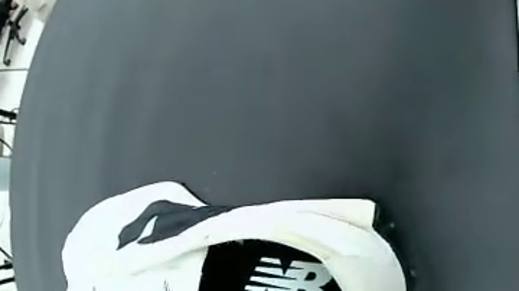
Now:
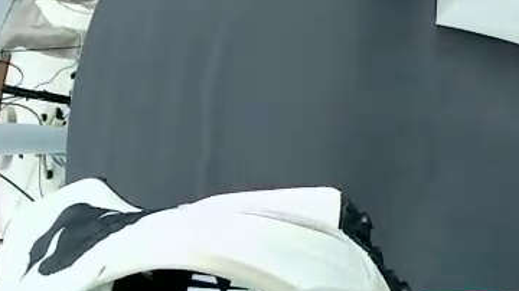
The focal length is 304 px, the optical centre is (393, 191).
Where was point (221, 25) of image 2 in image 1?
[153, 60]
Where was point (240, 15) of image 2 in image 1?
[180, 42]
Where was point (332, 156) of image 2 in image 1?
out of view
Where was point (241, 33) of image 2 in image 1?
[179, 75]
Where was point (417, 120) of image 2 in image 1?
[485, 248]
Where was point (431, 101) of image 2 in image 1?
[510, 212]
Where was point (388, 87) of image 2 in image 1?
[437, 187]
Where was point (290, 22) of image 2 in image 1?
[257, 54]
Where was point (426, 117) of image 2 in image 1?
[499, 242]
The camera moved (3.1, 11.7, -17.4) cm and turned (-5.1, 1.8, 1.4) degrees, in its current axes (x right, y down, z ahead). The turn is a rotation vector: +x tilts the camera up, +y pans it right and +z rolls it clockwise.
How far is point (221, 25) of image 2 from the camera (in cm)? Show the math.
Same point in image 1: (153, 60)
Lens distortion: too large to triangulate
Depth ≈ 34.2 cm
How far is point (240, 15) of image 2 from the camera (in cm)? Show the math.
Same point in image 1: (180, 42)
Lens distortion: too large to triangulate
Depth ≈ 34.5 cm
